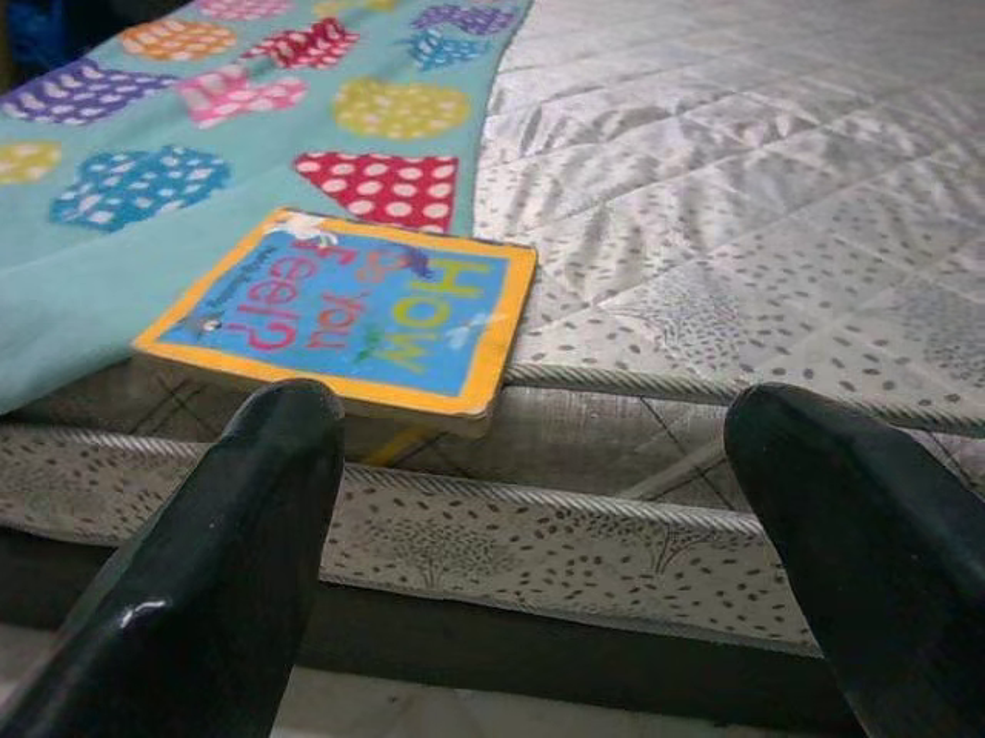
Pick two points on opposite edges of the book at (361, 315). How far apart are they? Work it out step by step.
Actual span ≈ 18.8 cm
Edges: (195, 284), (510, 343)
Apparent span = sqrt((510 - 195)^2 + (343 - 284)^2) = 320 px
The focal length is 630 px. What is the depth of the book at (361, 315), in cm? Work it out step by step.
Distance from the camera = focal length * actual span / apparent span = 630 * 18.8 / 320 = 37.0 cm
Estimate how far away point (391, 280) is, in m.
0.377
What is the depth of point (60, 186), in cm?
47.3
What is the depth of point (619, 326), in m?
0.370
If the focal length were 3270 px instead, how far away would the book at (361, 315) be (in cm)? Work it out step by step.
Distance from the camera = focal length * actual span / apparent span = 3270 * 18.8 / 320 = 192.1 cm
